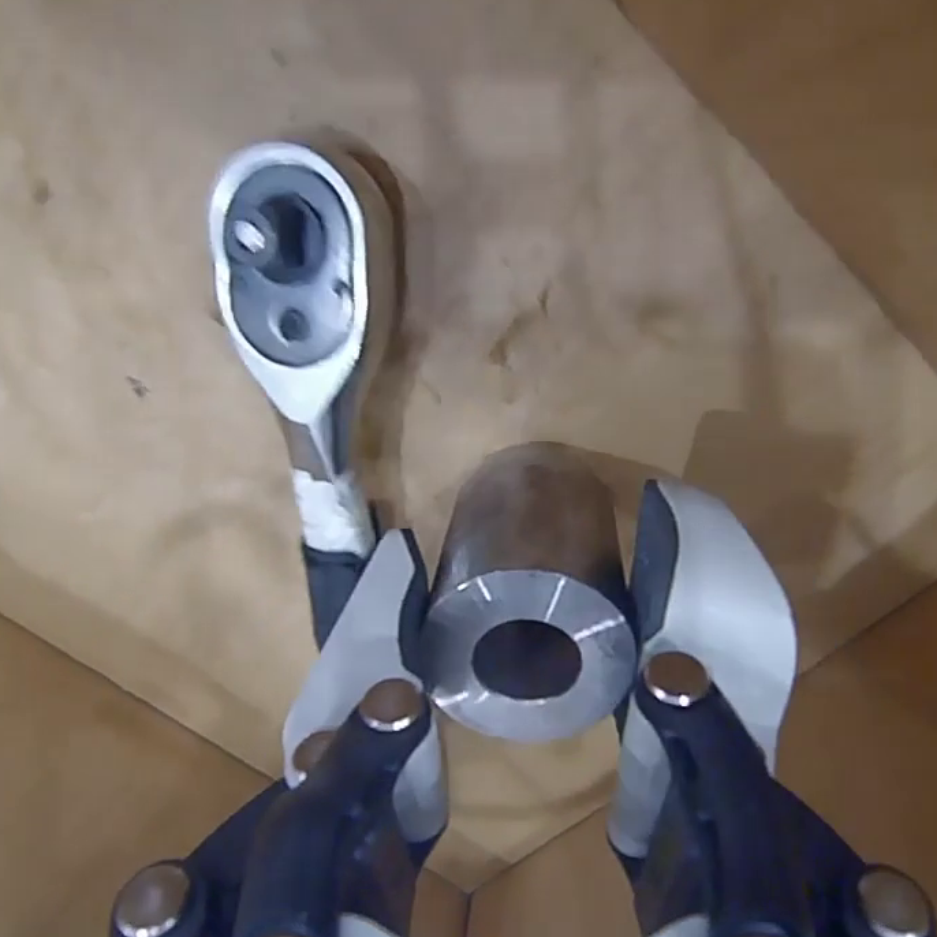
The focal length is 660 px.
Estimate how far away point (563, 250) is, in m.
0.135
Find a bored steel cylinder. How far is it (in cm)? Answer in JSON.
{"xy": [533, 649], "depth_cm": 11.4}
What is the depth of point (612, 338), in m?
0.143
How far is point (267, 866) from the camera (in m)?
0.065
